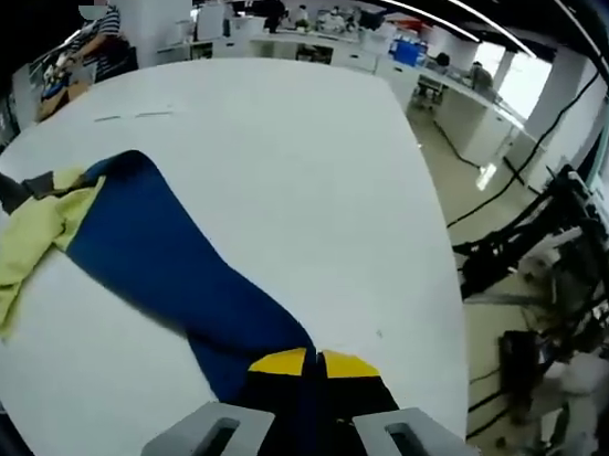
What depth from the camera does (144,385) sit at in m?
0.11

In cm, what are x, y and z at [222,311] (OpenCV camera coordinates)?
(-5.3, 5.4, 13.8)

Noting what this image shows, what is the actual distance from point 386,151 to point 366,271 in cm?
22.3

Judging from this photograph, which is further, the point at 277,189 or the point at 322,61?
the point at 322,61

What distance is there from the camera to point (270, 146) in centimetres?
30.0

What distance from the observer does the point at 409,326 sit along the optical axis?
0.534 ft

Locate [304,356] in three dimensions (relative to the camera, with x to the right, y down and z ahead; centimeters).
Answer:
(0.0, 6.0, 9.8)

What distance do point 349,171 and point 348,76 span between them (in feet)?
1.95

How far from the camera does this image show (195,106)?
38.4cm

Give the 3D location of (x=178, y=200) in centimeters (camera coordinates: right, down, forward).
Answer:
(-12.4, -2.9, 20.7)

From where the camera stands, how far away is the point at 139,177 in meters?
0.22

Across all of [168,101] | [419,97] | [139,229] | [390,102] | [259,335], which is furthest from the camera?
[419,97]

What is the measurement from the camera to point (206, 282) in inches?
6.00

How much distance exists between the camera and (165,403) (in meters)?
0.10

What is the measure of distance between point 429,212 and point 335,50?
2.12 m

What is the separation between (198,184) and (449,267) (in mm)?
282

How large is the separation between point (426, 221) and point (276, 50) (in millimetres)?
3172

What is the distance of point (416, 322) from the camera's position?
0.17 m

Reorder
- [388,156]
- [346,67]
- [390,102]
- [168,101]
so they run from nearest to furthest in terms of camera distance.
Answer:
[388,156], [168,101], [390,102], [346,67]

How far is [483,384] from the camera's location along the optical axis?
29.65 inches

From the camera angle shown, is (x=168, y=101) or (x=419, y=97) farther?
(x=419, y=97)

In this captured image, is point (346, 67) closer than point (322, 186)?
No

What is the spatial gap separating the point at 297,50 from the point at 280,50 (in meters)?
1.65
